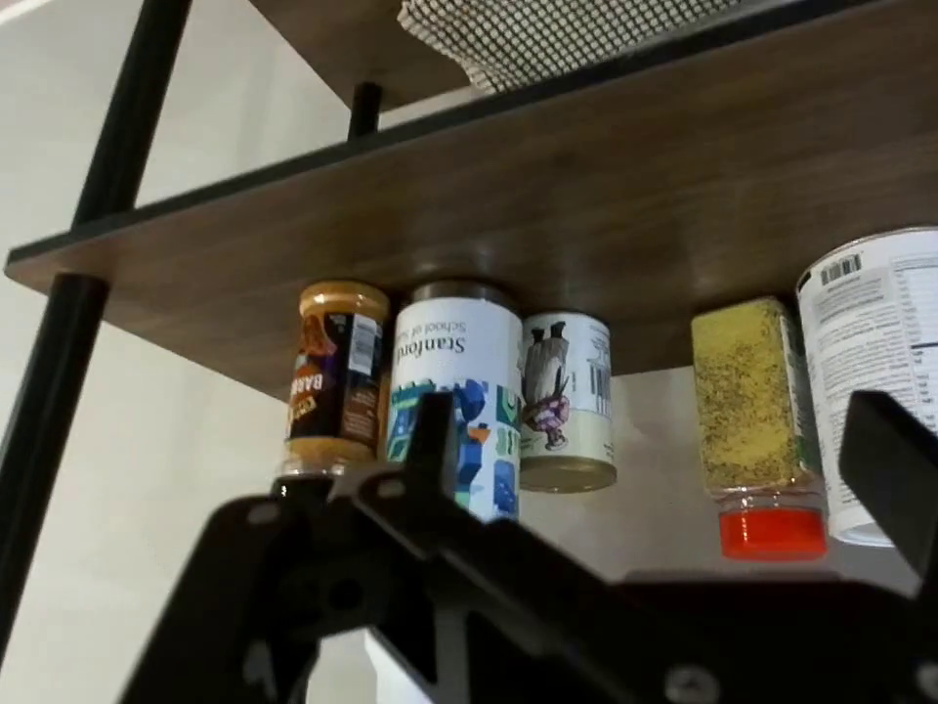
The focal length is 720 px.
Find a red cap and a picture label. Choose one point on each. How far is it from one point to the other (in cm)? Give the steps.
Red cap: pixel (773, 534), depth: about 37.8 cm
Picture label: pixel (567, 392), depth: about 43.2 cm
Offset across the image: about 12.7 cm
Depth offset = 43.2 - 37.8 = 5.4 cm
Straight-line distance = sqrt(offset across the image^2 + depth offset^2) = sqrt(12.7^2 + 5.4^2) = 13.8 cm
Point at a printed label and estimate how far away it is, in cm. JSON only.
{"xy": [926, 371], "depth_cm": 32.8}
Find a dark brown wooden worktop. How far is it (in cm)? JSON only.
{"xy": [595, 214], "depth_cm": 35.3}
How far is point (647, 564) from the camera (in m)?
0.606
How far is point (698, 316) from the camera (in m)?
0.447
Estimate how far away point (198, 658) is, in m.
0.081
